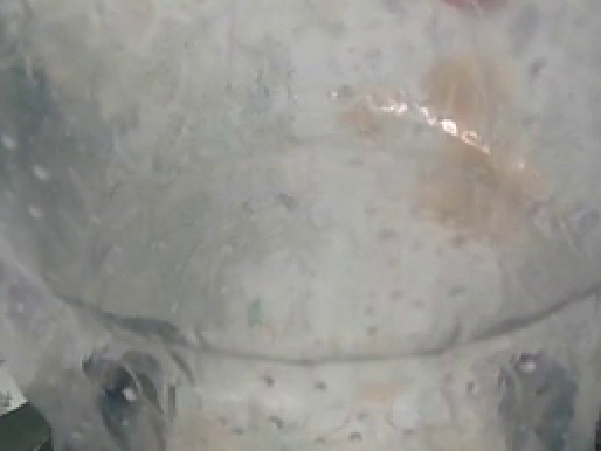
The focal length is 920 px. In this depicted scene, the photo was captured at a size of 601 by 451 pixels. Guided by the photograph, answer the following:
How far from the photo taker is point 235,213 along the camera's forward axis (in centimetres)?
7.3

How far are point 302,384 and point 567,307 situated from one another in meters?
0.024

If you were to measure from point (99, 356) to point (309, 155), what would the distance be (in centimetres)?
2.8

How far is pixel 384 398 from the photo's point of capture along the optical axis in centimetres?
7.7

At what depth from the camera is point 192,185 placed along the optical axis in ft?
0.241

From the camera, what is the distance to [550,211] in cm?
7.5

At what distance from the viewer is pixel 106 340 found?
81mm

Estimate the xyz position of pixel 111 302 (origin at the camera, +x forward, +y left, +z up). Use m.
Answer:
(0.079, 0.016, -0.007)

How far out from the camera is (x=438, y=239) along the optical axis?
7.2 centimetres

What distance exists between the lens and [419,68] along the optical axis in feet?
0.226

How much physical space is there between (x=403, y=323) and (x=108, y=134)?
0.028 meters

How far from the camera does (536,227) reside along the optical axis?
0.075 metres

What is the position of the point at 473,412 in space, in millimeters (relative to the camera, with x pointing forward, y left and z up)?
(80, -15, -16)

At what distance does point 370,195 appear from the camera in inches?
2.81

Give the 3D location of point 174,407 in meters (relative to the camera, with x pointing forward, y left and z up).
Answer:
(0.081, 0.011, -0.016)
